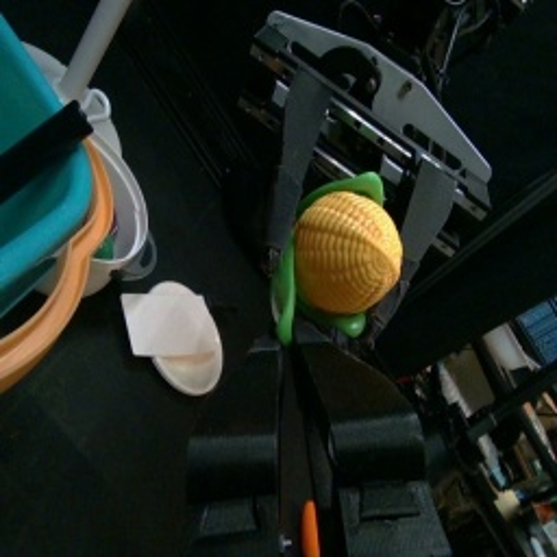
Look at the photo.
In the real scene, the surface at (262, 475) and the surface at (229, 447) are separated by 8 mm, point to point.
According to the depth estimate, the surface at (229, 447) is 71 mm from the camera.
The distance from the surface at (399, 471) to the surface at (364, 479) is 8 mm.
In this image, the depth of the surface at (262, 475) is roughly 70 mm.
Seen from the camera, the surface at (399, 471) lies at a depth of 71 mm.
